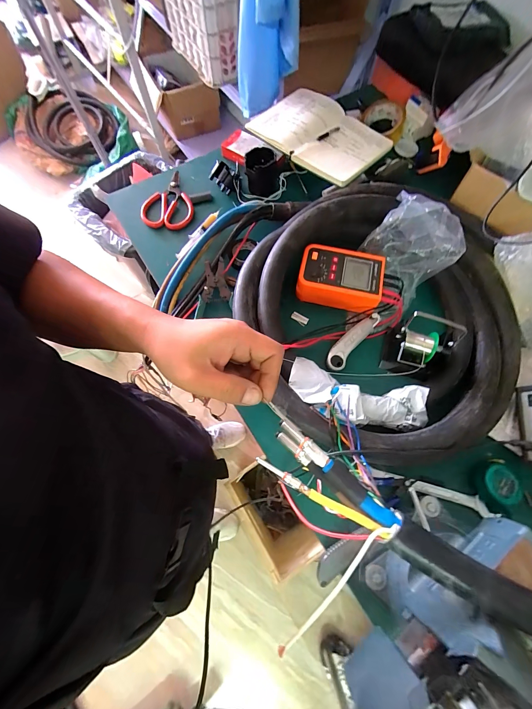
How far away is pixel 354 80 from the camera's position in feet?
3.380

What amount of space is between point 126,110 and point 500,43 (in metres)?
2.266

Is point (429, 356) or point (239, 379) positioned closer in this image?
point (239, 379)

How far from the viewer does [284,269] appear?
0.513 m

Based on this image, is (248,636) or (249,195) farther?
(248,636)

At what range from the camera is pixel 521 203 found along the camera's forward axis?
58.0 centimetres

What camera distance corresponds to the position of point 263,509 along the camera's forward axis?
1.132 m

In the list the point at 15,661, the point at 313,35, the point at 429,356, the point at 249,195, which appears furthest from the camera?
the point at 313,35

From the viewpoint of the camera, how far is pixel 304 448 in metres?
0.346

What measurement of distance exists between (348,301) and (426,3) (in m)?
0.795

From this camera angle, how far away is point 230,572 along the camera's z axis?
114.4 centimetres

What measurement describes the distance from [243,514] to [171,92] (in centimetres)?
241.8

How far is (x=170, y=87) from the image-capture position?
1.826 metres

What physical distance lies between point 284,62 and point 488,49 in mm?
462

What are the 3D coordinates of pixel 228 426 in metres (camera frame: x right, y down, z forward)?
(-0.166, 0.321, 1.283)

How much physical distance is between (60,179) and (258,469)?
2413 mm

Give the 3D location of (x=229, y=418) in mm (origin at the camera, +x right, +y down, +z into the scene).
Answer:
(-168, 295, 1345)

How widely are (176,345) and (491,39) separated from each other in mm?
987

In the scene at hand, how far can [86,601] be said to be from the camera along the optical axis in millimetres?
217

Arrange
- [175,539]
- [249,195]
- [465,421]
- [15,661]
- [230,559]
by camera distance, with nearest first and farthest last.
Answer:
[15,661]
[175,539]
[465,421]
[249,195]
[230,559]

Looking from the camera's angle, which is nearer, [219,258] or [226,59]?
[219,258]

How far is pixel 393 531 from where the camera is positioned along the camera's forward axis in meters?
0.314

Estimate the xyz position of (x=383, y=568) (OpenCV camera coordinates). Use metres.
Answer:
(0.168, 0.308, 0.416)
